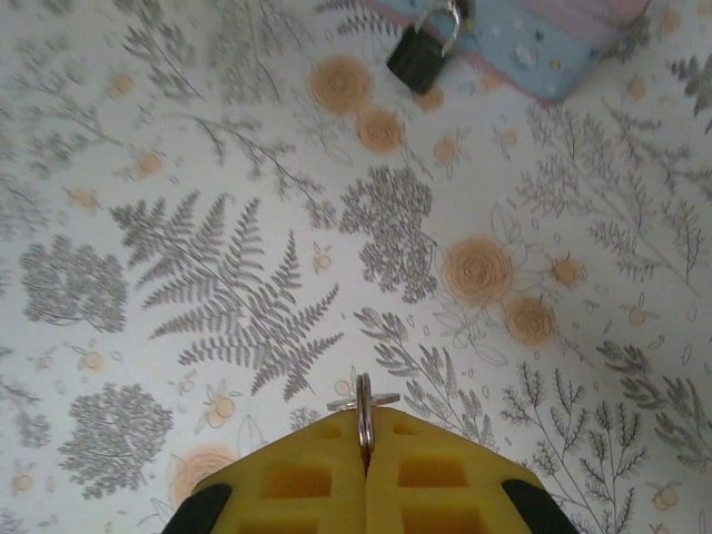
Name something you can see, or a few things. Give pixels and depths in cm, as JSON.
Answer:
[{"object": "padlock", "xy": [419, 53], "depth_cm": 25.9}, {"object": "key", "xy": [364, 406], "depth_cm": 8.4}, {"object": "flowery worktop", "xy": [168, 279], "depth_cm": 25.6}]

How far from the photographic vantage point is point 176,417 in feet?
0.795

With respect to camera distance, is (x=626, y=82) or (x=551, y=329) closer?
(x=551, y=329)

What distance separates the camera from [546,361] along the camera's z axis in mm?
251

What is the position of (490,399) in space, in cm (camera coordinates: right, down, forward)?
(7.5, 7.6, 24.7)

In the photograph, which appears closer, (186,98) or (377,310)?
(377,310)

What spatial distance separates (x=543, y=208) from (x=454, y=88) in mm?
96

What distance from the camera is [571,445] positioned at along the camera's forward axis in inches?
9.56

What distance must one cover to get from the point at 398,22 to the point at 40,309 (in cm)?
28.5

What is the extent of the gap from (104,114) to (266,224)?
0.423 feet

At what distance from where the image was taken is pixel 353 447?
0.241 ft

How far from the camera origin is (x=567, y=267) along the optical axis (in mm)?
261

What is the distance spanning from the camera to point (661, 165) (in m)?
0.273

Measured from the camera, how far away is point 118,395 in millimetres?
244

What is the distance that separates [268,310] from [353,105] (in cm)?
14.0

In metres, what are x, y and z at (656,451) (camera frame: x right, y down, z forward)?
(0.169, 0.104, 0.243)

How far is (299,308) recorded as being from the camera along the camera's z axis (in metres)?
0.254
